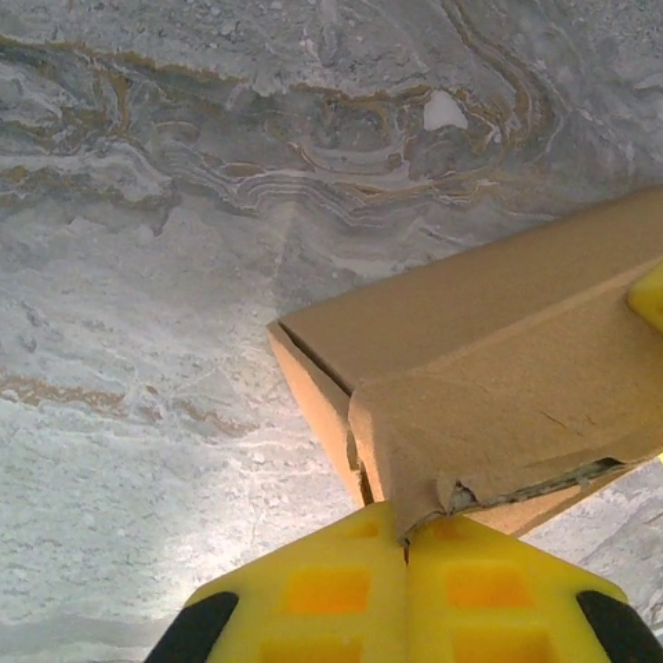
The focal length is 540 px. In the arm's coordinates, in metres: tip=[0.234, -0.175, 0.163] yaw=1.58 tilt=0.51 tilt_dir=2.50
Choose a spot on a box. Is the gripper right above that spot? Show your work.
Box: at (492, 380)
Where the gripper would land: (293, 397)
Error right in the image ≈ 0.018 m
Error up in the image ≈ 0.026 m
Image right, in the arm's axes = (cos(yaw), sin(yaw)) = (cos(1.58), sin(1.58)) = (-0.009, 1.000)
Image up, in the arm's axes = (-sin(yaw), cos(yaw)) = (-1.000, -0.009)
Move = error right · image right + error up · image up = 0.018 · (-0.009, 1.000) + 0.026 · (-1.000, -0.009) = (-0.026, 0.018) m
Target = tip + move = (0.234, -0.175) + (-0.026, 0.018) = (0.208, -0.157) m
Distance to move = √((-0.026)² + 0.018²) = 0.032 m
Lined up (within 0.02 m)? 0.032 ≥ 0.02, so no
